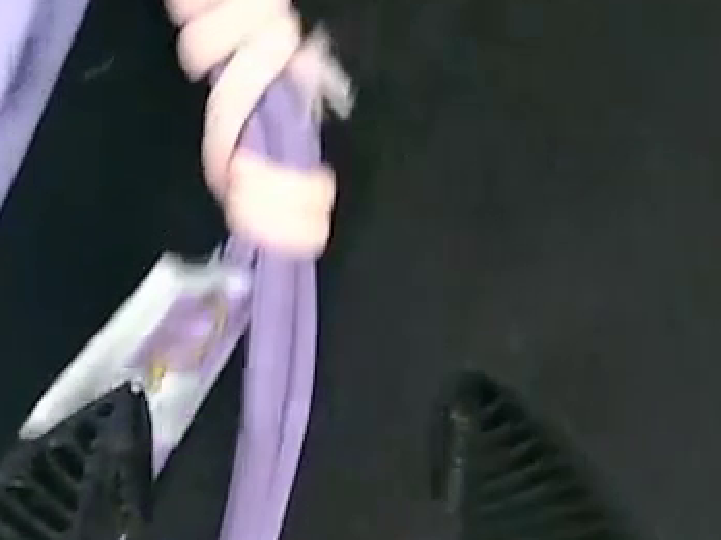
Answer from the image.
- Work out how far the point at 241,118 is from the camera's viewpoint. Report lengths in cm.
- 13.4 cm
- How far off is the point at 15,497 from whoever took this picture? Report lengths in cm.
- 10.3 cm
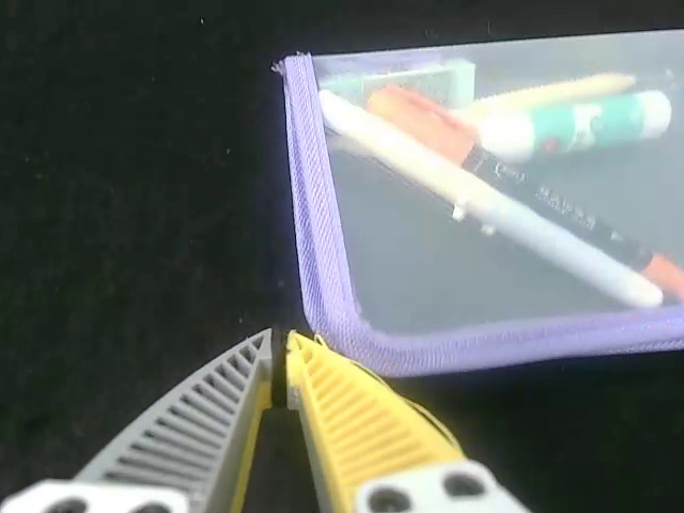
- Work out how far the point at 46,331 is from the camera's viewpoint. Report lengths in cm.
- 16.7 cm
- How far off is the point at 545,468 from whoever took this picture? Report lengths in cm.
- 15.9 cm
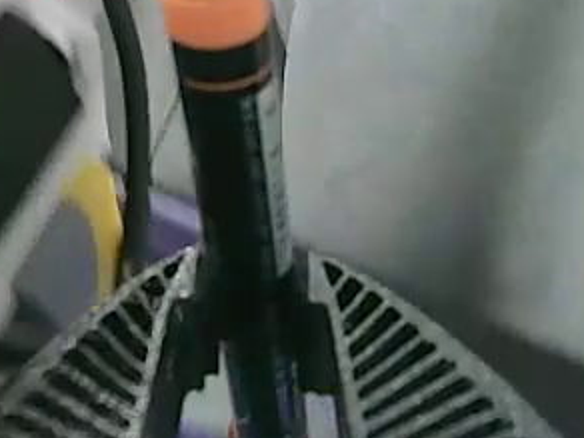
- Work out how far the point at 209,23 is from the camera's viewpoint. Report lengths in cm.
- 10.0 cm
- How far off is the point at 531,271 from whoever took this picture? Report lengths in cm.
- 55.4 cm
